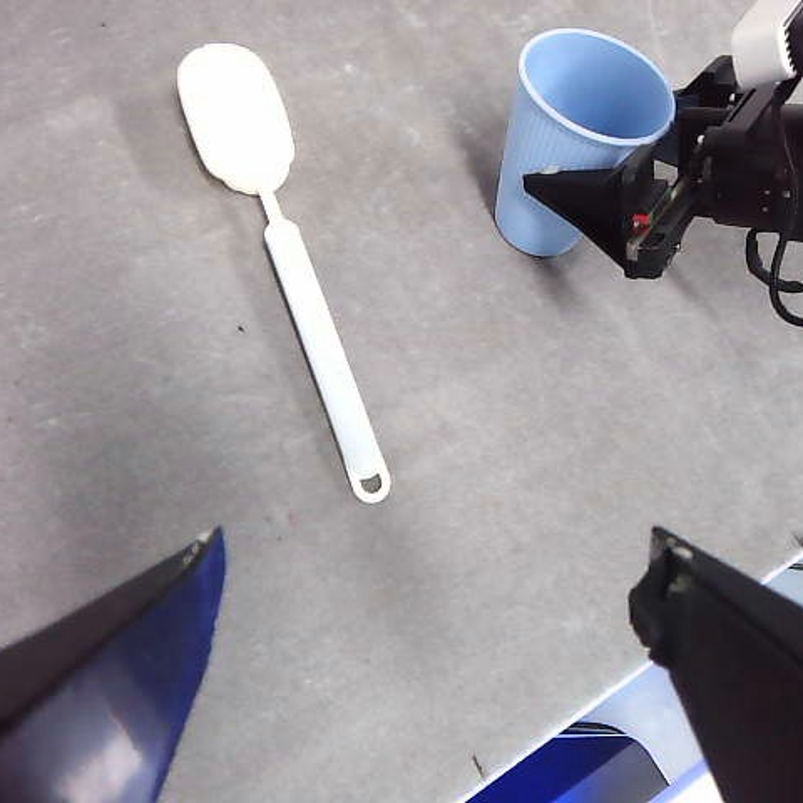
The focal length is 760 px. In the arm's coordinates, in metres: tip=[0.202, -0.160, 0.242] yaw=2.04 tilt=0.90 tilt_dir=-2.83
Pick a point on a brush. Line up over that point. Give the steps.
Brush: at (291, 251)
Spot straight below the gripper: (331, 731)
Offset right in the picture ≈ -0.039 m
Offset up in the picture ≈ 0.236 m
Picture right, in the arm's axes = (cos(yaw), sin(yaw)) = (cos(2.04), sin(2.04)) = (-0.452, 0.892)
Picture up, in the arm's axes = (-sin(yaw), cos(yaw)) = (-0.892, -0.452)
Move = offset right * picture right + offset up * picture up = -0.039 * (-0.452, 0.892) + 0.236 * (-0.892, -0.452) = (-0.193, -0.141) m
New position = tip + move = (0.202, -0.160) + (-0.193, -0.141) = (0.009, -0.301) m
Distance to move = sqrt((-0.193)^2 + (-0.141)^2) = 0.239 m
Lined up to begin with (within 0.02 m)? 0.239 >= 0.02, so no
